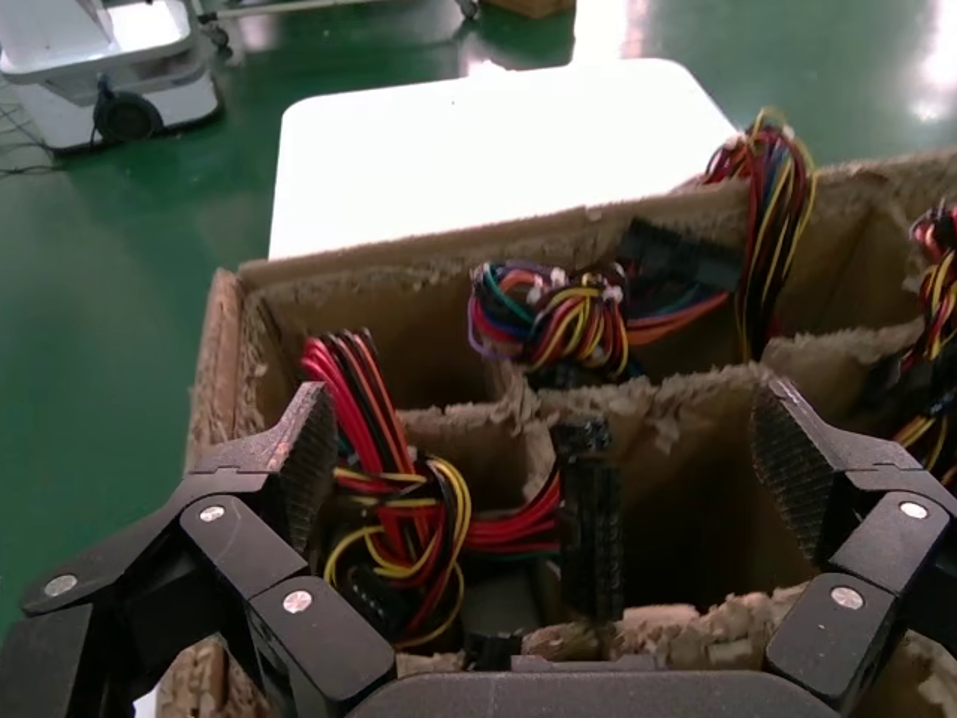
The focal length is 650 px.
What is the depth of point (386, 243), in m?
0.267
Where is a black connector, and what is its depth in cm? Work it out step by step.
Pixel: (681, 258)
Endpoints: (621, 241), (740, 279)
Apparent span = sqrt((740 - 621)^2 + (279 - 241)^2) = 125 px
Actual span: about 4.9 cm
Depth = focal length * actual span / apparent span = 650 * 4.9 / 125 = 25.5 cm
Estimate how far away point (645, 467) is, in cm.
26.0
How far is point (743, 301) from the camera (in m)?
0.299
